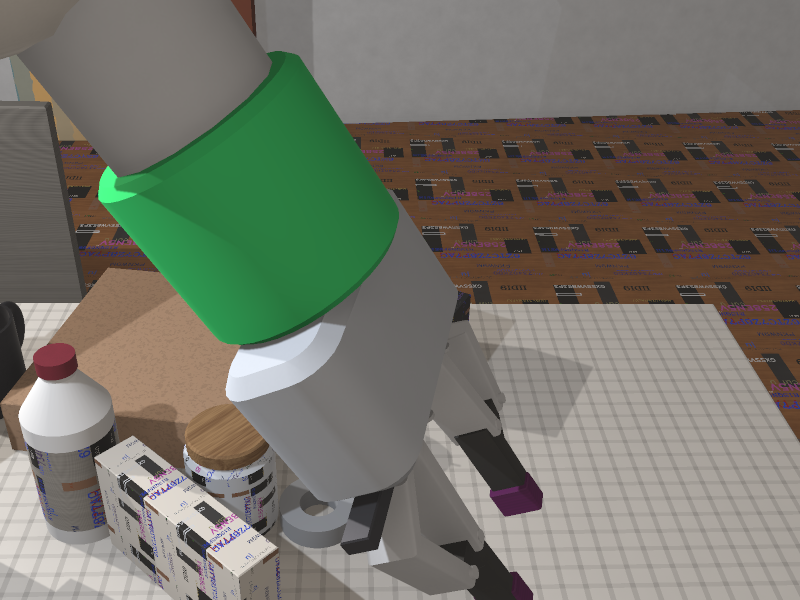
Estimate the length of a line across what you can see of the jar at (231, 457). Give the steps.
True size ≈ 9.2 cm
Opposite edges: (189, 424), (277, 493)
Apparent size = √((277 − 189)² + (493 − 424)²) = 112 px
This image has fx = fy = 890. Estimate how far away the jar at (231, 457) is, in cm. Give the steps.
Distance = focal length × true size ÷ apparent size = 890 × 9.2 ÷ 112 = 73.1 cm
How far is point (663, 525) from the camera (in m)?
0.77
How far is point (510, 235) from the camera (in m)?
2.55
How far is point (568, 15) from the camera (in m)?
3.15
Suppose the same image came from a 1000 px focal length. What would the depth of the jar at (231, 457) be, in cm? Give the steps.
Distance = focal length × true size ÷ apparent size = 1000 × 9.2 ÷ 112 = 82.1 cm
